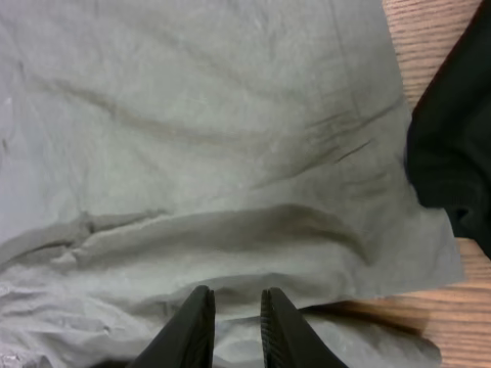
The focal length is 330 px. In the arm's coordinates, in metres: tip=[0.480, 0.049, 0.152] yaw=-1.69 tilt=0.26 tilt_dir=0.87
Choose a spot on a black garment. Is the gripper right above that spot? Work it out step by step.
Black garment: pixel (486, 164)
Where the gripper would land: (284, 171)
Offset right in the picture ≈ 0.119 m
Offset up in the picture ≈ 0.017 m
Picture right, in the arm's axes = (cos(yaw), sin(yaw)) = (cos(-1.69), sin(-1.69)) = (-0.119, -0.993)
Picture up, in the arm's axes = (-sin(yaw), cos(yaw)) = (0.993, -0.119)
Move = offset right × picture right + offset up × picture up = 0.119 × (-0.119, -0.993) + 0.017 × (0.993, -0.119) = (0.003, -0.120) m
Goal = tip + move = (0.480, 0.049) + (0.003, -0.120) = (0.483, -0.071) m
Distance to move = √(0.003² + (-0.120)²) = 0.120 m
Lined up (within 0.02 m)? 0.120 ≥ 0.02, so no
